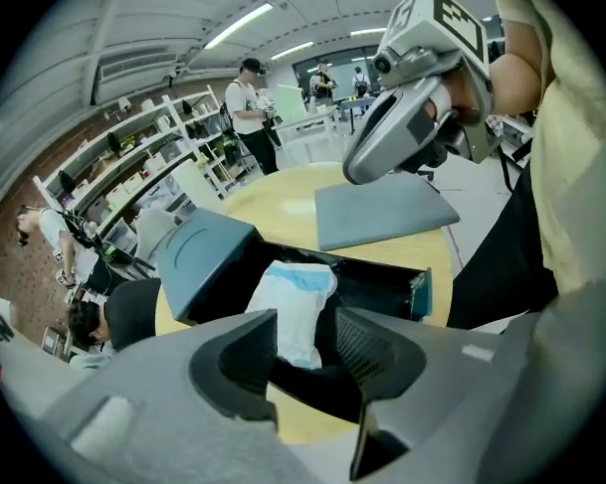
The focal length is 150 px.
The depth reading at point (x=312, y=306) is 14 cm.
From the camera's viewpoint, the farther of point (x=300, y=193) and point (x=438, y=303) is point (x=300, y=193).
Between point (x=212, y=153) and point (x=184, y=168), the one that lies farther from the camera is point (x=212, y=153).
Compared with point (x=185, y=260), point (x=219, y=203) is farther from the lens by 18 cm.
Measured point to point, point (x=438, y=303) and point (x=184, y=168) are 50 cm apart.
